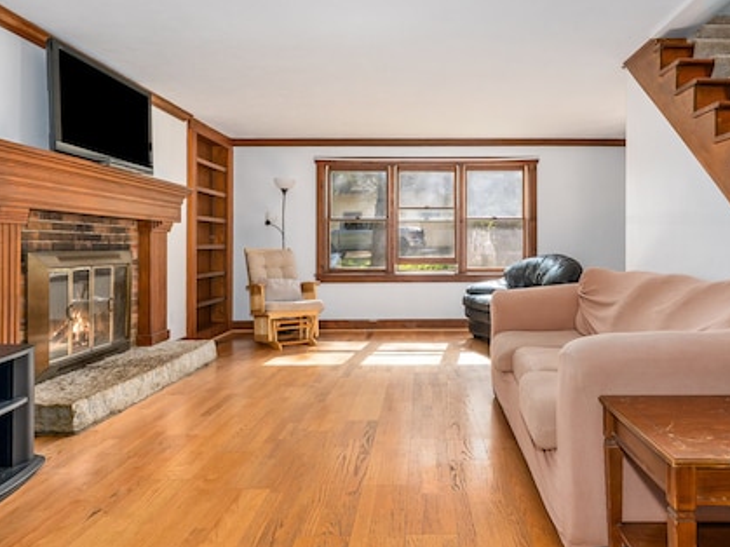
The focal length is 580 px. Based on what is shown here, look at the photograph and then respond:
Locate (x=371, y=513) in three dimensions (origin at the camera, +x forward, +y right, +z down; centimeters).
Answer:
(214, 3, 87)

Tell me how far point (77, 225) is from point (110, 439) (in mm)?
1655

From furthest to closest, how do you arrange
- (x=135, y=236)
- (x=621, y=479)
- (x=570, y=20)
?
(x=135, y=236)
(x=570, y=20)
(x=621, y=479)

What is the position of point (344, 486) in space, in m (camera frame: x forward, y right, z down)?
(2.38, -0.07, 0.86)

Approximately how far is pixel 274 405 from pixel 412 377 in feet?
3.58

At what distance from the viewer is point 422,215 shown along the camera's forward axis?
678cm

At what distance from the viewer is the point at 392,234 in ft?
22.0

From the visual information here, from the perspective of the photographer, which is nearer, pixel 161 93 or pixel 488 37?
pixel 488 37

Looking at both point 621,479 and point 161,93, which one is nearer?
point 621,479

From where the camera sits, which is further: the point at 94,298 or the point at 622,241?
the point at 622,241

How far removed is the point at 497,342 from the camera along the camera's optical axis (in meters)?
3.25

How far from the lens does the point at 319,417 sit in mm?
3369

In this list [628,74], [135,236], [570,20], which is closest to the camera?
[570,20]

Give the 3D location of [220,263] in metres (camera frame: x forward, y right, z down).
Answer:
(6.76, -1.60, -0.12)

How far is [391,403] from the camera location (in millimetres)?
3596

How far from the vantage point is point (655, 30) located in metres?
3.12

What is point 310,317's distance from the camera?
19.3 ft

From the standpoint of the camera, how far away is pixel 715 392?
1.49m

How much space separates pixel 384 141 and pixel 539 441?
5197mm

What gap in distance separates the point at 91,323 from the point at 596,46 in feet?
12.7

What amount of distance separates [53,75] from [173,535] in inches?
109

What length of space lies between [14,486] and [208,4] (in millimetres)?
2362

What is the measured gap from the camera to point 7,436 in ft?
8.72
